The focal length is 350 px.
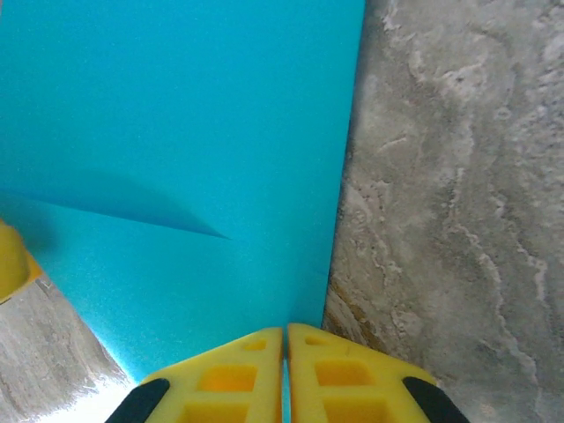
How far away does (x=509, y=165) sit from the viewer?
0.065 meters

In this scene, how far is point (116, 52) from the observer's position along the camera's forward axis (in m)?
0.094

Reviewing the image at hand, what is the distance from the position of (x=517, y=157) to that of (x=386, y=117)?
2.6 centimetres

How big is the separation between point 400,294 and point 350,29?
0.194 ft

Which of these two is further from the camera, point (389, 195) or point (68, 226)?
point (68, 226)

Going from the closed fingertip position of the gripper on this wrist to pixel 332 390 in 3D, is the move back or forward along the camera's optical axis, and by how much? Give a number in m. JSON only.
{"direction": "back", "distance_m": 0.034}

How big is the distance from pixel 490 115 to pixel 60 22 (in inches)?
4.54

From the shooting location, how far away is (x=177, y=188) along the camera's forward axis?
9.5cm

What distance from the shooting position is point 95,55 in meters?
0.096

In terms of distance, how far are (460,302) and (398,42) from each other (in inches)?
2.21

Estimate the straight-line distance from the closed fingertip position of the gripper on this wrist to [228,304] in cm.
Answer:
1.9

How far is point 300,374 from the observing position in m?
0.066

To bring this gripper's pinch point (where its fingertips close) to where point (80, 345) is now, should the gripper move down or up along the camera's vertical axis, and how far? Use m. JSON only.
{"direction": "down", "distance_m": 0.022}

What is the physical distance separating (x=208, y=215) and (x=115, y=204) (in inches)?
1.29

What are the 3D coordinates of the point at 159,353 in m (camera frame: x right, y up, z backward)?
(-0.040, -0.046, -0.112)

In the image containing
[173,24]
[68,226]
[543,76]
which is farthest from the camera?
[68,226]

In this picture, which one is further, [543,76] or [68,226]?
[68,226]

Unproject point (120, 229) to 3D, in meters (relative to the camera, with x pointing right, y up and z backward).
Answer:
(-0.050, -0.005, -0.105)

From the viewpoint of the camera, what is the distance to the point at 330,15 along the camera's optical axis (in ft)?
0.235

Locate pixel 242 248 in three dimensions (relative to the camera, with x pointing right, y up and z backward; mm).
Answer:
(-11, -10, -91)

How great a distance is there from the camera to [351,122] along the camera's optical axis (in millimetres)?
77

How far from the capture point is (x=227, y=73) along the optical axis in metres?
0.083

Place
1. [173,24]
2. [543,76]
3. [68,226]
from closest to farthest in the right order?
1. [543,76]
2. [173,24]
3. [68,226]

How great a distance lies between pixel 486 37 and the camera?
0.063 meters

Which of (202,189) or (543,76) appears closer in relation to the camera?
(543,76)

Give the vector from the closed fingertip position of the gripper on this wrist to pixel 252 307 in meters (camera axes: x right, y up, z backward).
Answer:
(-0.009, 0.009, -0.001)

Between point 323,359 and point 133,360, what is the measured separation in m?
0.079
